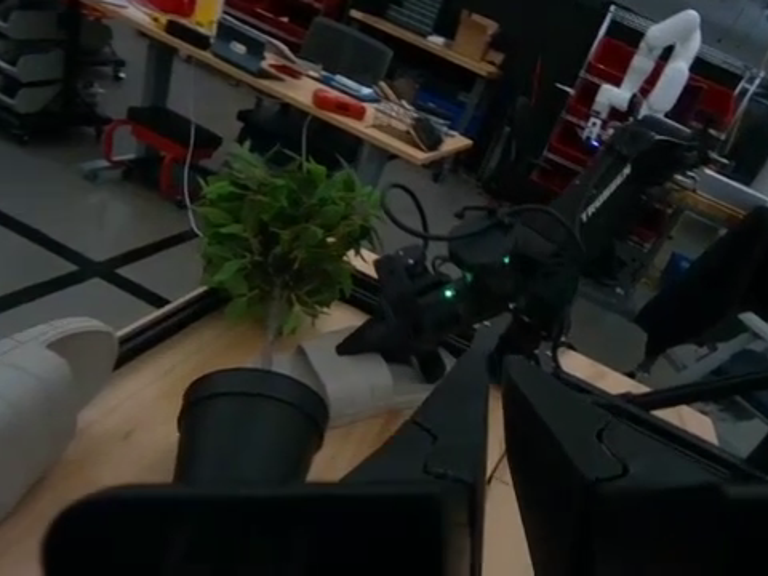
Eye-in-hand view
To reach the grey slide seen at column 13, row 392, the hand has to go left.
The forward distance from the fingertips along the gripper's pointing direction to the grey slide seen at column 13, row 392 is 19.0 centimetres.
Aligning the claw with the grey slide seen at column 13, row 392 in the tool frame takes 29.1 centimetres left and 11.8 centimetres down.
